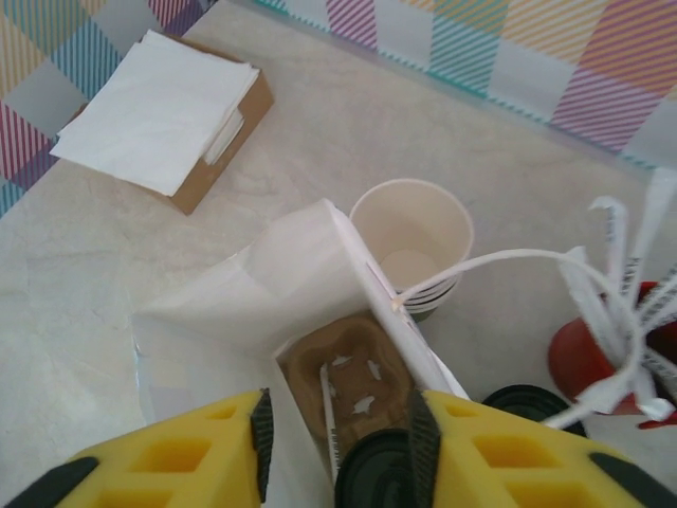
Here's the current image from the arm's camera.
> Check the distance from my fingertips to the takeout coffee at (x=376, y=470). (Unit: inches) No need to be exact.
9 inches
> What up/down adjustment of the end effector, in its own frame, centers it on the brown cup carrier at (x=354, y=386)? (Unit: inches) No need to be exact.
down by 9 inches
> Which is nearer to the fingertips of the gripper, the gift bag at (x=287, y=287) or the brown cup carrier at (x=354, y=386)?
the gift bag
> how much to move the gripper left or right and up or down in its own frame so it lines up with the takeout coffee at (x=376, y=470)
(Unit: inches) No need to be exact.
right by 1 inch and down by 7 inches
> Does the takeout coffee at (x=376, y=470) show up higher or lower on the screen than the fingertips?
lower
